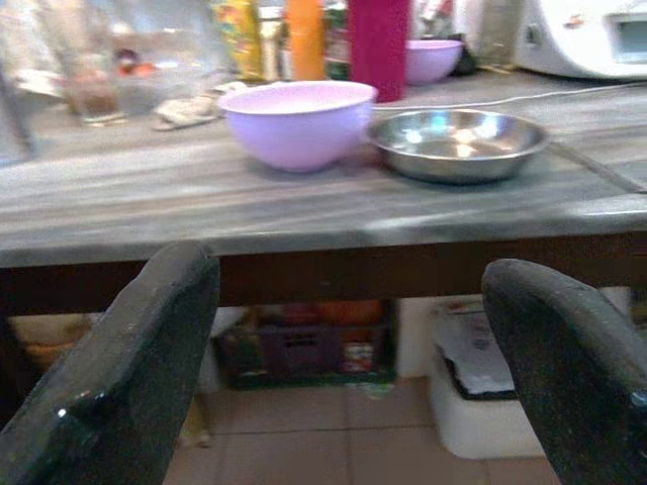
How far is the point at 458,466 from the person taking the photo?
0.86m

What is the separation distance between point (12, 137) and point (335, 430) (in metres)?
0.82

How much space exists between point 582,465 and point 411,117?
37.8cm

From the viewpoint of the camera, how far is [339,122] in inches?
13.05

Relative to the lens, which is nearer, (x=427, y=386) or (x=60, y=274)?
(x=60, y=274)

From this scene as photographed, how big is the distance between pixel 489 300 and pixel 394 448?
0.92 metres

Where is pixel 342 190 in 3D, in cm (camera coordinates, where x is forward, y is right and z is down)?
(33.7, 1.1, -4.3)

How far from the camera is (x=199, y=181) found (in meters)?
0.37

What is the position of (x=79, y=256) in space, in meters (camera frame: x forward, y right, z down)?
(0.290, -0.178, 0.010)

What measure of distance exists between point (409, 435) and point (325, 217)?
789 millimetres

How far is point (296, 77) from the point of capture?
63.7cm

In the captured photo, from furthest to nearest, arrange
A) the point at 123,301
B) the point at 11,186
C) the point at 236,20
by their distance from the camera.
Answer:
the point at 236,20
the point at 11,186
the point at 123,301

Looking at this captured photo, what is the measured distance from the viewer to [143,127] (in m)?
0.56

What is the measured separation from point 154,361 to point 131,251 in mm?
251

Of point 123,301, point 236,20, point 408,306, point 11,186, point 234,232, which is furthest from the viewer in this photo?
point 408,306

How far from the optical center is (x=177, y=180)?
379 mm

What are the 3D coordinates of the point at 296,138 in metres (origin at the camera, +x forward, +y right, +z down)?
(0.333, -0.026, -0.084)

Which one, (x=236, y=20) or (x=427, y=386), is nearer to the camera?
(x=236, y=20)

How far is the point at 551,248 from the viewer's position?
0.29 meters

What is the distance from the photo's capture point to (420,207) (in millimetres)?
303

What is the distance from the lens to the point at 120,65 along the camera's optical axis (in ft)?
2.27

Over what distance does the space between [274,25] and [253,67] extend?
8.7 centimetres

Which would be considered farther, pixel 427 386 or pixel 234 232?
pixel 427 386
